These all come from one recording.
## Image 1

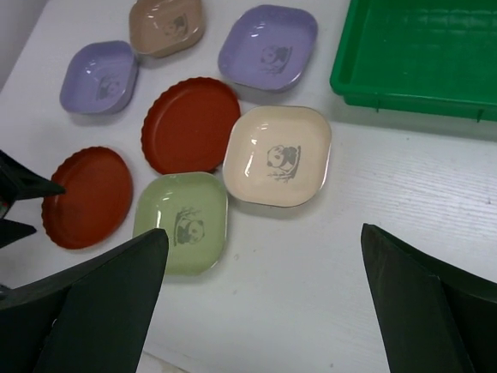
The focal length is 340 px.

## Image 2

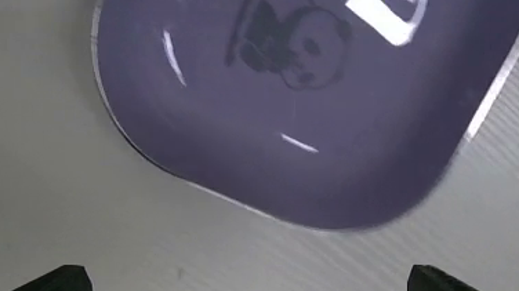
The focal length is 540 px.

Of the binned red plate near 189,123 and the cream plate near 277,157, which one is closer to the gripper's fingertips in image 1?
the cream plate
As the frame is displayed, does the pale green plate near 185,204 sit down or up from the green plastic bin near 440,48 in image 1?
down
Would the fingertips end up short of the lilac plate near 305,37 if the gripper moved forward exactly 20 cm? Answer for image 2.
no
